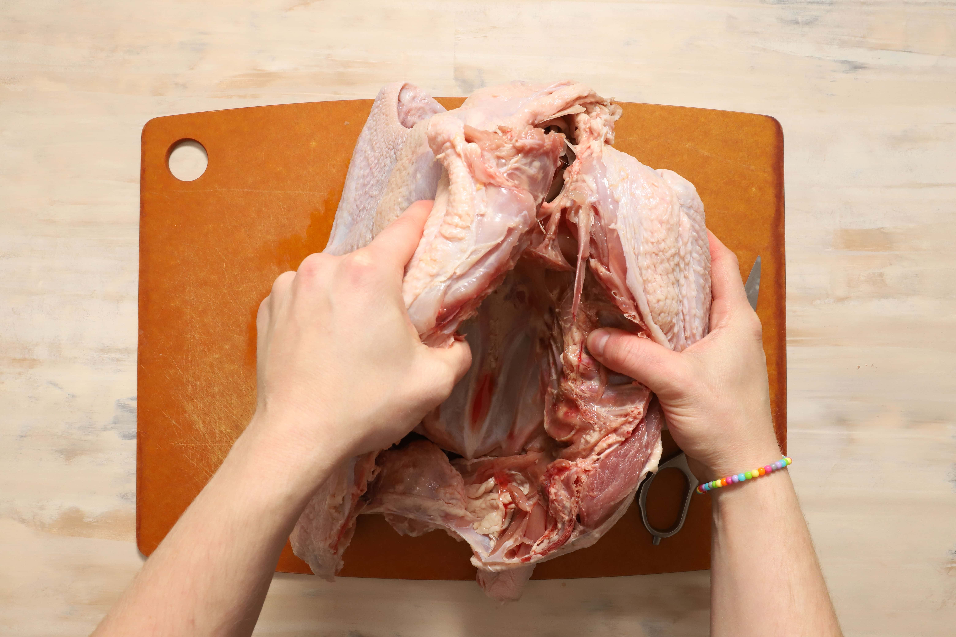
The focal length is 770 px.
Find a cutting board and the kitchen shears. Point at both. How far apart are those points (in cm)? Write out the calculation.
Cutting board: pixel (293, 222), depth ≈ 57.1 cm
Kitchen shears: pixel (681, 457), depth ≈ 53.4 cm
Difference across the image ≈ 32.6 cm
Depth difference = 57.1 − 53.4 = 3.7 cm
Distance = √(difference across the image² + depth difference²) = √(32.6² + 3.7²) = 32.8 cm
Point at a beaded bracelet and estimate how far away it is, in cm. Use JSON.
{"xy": [745, 476], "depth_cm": 43.7}
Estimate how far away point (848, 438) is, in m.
0.582
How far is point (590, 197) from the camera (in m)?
0.406
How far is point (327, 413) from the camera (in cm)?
36.2
